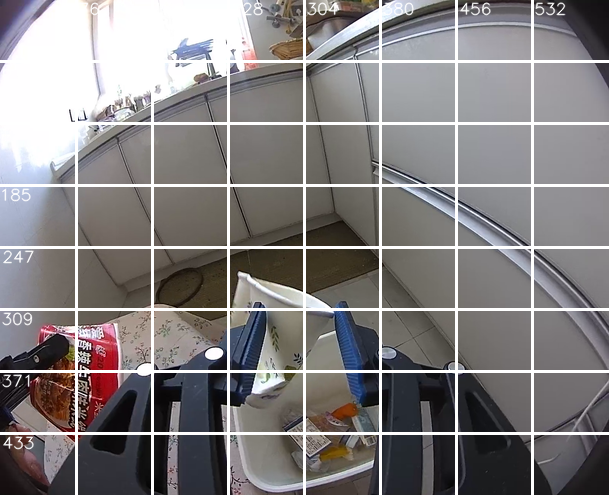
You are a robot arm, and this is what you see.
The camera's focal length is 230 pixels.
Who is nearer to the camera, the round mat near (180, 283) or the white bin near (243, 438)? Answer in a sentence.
It looks like the white bin is nearer.
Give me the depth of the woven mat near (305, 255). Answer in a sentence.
It's about 100.5 cm away.
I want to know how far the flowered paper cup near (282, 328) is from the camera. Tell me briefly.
Close to 12.3 cm.
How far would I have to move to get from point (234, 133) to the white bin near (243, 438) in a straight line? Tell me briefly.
Looks like 92.2 cm.
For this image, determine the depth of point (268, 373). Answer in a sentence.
Its depth is about 12.7 cm.
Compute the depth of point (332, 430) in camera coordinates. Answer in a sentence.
The depth is 38.1 cm.
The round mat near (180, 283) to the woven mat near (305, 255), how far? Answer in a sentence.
The distance is about 61.3 cm.
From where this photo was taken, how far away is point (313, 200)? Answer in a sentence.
It's roughly 104.0 cm from the lens.
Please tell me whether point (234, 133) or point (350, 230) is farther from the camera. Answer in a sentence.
I think point (350, 230).
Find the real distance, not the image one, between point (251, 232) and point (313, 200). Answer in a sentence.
I'd say 31.5 cm.
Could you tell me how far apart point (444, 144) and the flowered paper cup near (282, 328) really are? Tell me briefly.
About 39.3 cm.
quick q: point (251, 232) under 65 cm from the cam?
Nope.
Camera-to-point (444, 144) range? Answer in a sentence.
I'd estimate 31.6 cm.
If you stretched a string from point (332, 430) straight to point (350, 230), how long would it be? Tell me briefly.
Roughly 86.2 cm in a straight line.
